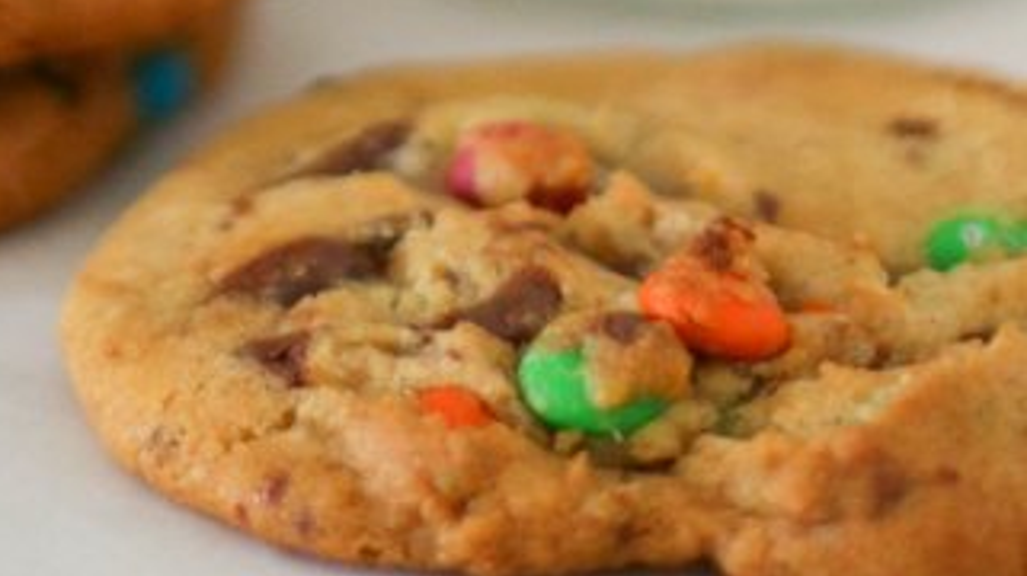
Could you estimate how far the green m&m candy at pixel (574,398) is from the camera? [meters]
about 0.388 m
